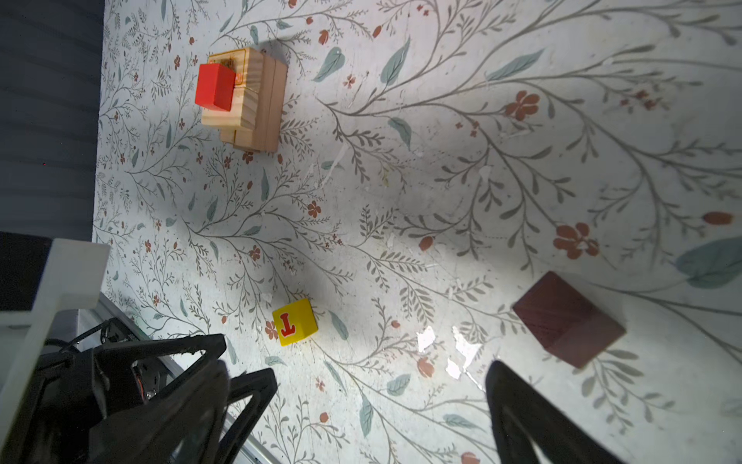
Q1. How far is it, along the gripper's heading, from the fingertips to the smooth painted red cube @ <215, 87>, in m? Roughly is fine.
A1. 0.17 m forward.

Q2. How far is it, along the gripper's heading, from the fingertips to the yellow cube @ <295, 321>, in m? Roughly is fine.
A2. 0.10 m forward.

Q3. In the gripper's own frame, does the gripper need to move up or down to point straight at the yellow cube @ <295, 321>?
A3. Move down.

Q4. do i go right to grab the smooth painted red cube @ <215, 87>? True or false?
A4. false

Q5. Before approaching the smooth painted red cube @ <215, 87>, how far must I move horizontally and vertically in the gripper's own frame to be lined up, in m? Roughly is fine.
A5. Shift 0.11 m left and 0.09 m up.

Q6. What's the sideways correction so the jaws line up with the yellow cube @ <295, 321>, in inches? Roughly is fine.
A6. 2 in left, roughly.

